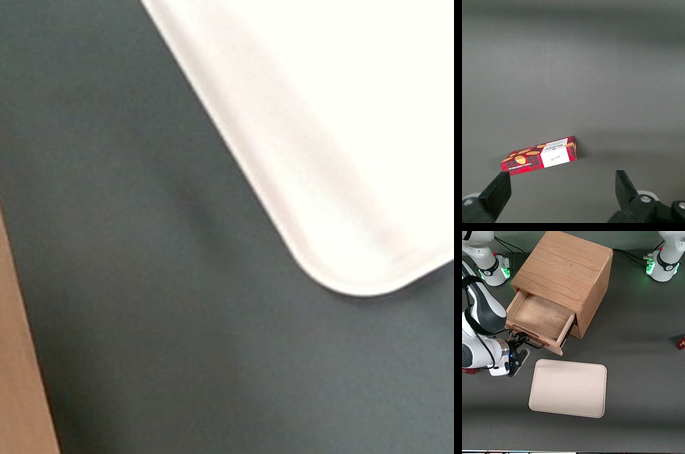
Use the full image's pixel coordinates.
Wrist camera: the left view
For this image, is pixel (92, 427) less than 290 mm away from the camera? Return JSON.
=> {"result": false}
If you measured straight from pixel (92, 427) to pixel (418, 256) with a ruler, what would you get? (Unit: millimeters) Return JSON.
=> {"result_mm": 196}
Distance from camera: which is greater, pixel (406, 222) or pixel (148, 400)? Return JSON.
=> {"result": "pixel (148, 400)"}
